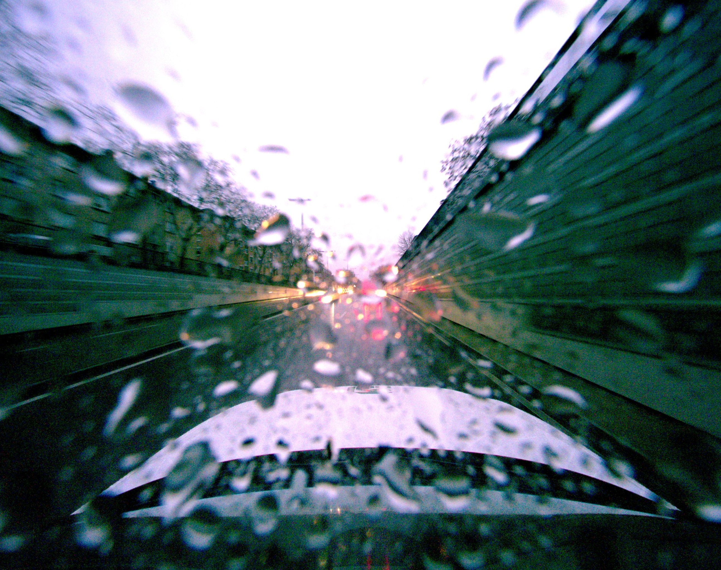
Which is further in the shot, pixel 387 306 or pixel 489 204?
pixel 387 306

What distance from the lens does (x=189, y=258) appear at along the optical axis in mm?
41619

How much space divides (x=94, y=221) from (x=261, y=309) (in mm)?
26138

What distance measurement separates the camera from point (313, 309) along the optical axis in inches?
1437

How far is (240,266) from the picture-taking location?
58.1 meters

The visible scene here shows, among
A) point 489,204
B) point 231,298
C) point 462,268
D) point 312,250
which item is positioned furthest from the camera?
point 312,250

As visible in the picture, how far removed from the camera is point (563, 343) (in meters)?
3.93

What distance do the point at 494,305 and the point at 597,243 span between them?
2.91 m

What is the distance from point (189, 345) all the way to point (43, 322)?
10.4 m

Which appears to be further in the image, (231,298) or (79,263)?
(231,298)

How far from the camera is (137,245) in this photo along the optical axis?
107 ft

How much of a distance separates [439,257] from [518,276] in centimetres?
569

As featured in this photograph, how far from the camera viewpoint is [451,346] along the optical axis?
6522mm

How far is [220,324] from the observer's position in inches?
384

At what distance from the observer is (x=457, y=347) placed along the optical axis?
249 inches

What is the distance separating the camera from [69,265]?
1261cm

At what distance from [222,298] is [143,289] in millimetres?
8923

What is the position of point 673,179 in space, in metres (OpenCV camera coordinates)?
(2.83, -0.94, 2.48)

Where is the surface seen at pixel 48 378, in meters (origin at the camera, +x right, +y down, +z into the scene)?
(-4.84, 1.43, 4.12)

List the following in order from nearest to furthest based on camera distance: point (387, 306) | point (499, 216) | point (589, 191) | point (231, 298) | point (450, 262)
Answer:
point (589, 191)
point (499, 216)
point (450, 262)
point (387, 306)
point (231, 298)

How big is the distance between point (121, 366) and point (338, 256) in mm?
34260

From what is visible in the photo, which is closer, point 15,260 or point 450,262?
point 450,262

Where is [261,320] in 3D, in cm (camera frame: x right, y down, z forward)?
(-440, 156, 1144)
